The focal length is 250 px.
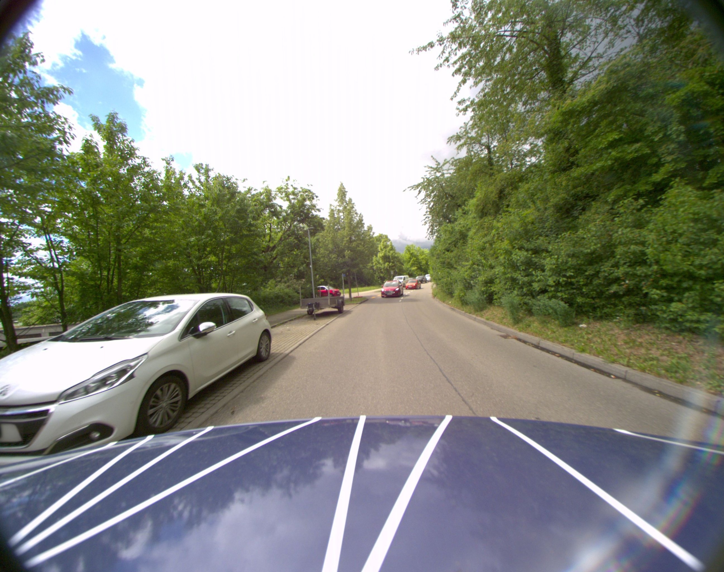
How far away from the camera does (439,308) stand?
16.0m

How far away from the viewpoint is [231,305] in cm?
462

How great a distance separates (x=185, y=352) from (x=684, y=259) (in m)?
6.88

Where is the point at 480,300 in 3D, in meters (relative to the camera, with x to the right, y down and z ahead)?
(4.73, 0.47, 10.27)

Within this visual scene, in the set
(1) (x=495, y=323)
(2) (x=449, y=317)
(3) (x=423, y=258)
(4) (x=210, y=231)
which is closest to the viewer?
(1) (x=495, y=323)

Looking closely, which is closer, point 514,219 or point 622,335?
point 622,335

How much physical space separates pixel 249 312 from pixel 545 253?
677 centimetres

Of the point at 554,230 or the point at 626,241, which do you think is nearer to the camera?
the point at 626,241

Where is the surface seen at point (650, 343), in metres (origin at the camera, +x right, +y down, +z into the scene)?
(4.93, 0.93, 4.37)

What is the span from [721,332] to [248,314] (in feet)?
23.8

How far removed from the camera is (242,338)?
4387mm

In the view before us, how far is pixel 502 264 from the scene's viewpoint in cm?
746

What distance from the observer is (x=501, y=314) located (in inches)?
357

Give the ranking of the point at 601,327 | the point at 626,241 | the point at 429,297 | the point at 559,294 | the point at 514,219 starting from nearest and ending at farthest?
the point at 626,241
the point at 601,327
the point at 559,294
the point at 514,219
the point at 429,297

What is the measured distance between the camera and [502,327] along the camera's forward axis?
26.2ft

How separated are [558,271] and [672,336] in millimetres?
2177

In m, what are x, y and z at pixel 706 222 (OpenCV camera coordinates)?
(4.48, -0.86, 3.32)

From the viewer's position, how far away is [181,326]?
3311 millimetres

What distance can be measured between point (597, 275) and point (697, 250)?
5.64ft

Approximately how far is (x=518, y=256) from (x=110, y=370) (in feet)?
28.5

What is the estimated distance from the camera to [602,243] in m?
4.68

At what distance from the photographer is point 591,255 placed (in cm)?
514
